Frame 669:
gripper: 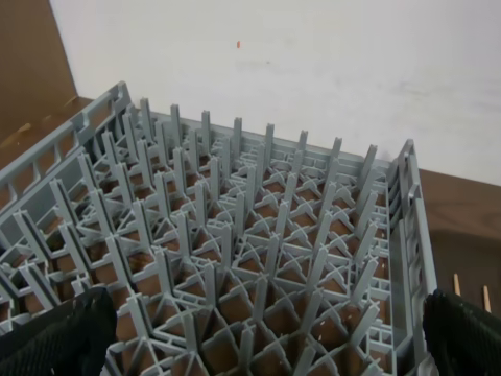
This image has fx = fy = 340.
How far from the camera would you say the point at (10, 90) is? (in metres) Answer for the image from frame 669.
0.585 metres

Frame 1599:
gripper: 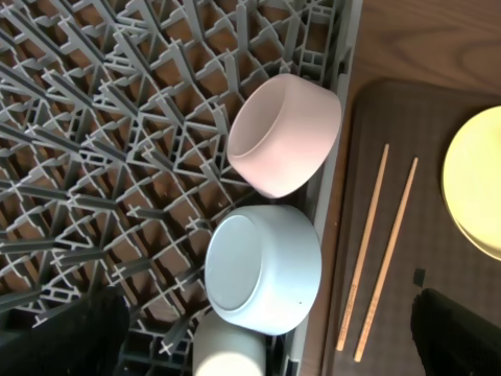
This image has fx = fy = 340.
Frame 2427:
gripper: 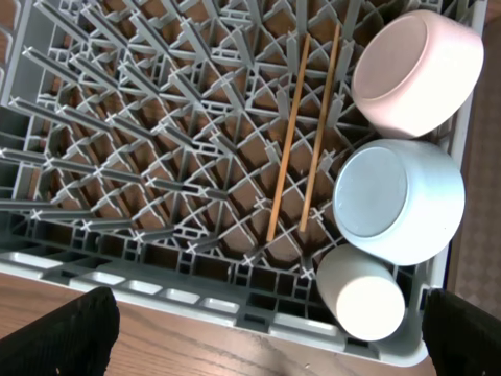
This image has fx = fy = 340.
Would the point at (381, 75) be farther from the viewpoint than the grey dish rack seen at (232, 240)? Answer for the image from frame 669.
yep

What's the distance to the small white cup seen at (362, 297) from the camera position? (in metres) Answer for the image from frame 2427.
0.277 metres

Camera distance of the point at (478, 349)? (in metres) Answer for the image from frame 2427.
0.070 metres

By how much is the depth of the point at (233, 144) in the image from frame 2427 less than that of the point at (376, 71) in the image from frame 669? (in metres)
0.142 metres

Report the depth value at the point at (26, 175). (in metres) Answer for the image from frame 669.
0.447 metres

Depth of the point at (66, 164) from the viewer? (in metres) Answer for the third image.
0.376 metres

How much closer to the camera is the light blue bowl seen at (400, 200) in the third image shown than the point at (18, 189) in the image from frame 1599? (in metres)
0.114 metres

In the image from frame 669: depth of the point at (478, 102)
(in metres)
0.515 metres

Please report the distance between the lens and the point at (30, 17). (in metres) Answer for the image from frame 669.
0.585 metres

